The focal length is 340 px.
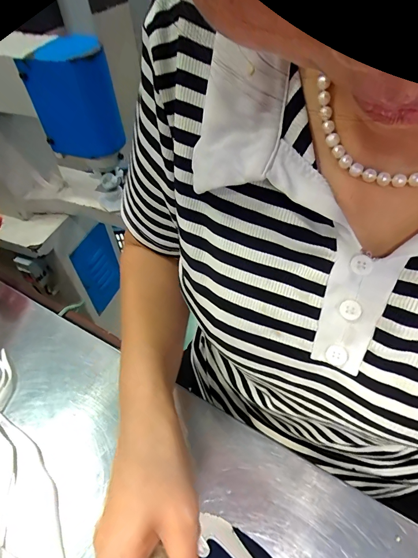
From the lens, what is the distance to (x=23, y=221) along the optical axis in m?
0.726

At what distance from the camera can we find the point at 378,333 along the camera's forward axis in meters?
0.184

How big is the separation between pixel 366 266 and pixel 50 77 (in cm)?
49.9

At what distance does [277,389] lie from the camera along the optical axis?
251 mm

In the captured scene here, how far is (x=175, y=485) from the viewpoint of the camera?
20.2 centimetres

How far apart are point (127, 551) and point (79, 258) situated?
69.9cm

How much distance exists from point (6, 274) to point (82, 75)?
1.483 feet

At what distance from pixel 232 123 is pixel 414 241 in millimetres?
110

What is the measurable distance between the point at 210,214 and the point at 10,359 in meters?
0.316

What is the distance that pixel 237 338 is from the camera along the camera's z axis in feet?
0.739

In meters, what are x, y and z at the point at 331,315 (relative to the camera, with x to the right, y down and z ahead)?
(0.070, 0.021, 0.195)

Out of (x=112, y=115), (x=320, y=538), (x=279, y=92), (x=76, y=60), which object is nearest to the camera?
(x=279, y=92)

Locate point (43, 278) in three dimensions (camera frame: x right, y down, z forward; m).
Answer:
(-0.382, -0.002, 0.787)

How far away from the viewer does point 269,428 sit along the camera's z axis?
1.233 feet

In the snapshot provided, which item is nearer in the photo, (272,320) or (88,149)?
(272,320)

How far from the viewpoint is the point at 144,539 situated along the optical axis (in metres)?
0.191

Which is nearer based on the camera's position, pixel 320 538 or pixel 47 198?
pixel 320 538

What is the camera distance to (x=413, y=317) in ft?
0.567

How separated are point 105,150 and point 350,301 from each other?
0.522 m

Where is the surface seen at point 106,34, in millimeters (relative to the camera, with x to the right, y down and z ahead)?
(-152, -362, 504)

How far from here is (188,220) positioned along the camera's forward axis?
0.232 metres

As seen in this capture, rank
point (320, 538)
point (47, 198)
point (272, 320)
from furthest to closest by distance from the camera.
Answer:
point (47, 198) > point (320, 538) > point (272, 320)
